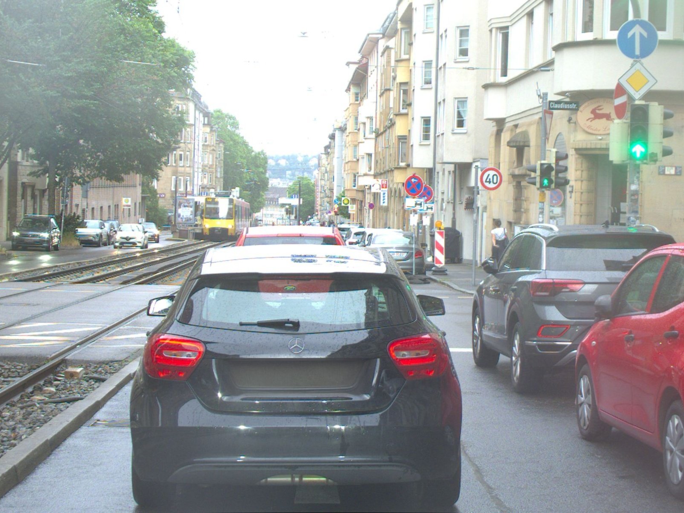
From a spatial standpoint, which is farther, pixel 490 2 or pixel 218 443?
pixel 490 2

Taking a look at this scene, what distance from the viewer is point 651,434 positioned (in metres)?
9.00

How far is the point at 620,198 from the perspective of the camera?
34.8m

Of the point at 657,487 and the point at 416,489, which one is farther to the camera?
the point at 657,487

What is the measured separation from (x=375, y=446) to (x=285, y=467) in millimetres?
464

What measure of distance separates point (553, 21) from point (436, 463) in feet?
114

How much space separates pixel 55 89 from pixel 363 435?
47327 mm

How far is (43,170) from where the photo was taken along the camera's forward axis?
7923cm

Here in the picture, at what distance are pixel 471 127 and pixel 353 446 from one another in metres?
49.6

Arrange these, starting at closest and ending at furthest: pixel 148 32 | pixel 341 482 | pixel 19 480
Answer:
pixel 341 482, pixel 19 480, pixel 148 32

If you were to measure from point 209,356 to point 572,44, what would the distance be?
31883 millimetres

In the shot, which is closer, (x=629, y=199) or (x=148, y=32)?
(x=629, y=199)

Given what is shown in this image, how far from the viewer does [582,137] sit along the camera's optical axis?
35.7m

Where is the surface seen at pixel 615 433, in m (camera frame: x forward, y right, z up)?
(10.46, 1.95, -1.25)

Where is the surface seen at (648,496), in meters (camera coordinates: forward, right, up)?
(8.47, 1.77, -1.38)

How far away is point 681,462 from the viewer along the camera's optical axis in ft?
27.3

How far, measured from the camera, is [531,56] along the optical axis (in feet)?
148

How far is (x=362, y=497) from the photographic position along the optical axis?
7328mm

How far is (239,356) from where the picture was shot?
7.33m

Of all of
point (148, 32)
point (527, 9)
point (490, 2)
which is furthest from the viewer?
point (148, 32)

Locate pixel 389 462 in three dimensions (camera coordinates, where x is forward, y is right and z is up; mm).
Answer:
(7259, 237, -1014)

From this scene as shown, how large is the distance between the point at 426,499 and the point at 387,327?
1064mm

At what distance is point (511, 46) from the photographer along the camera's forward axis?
47.5m
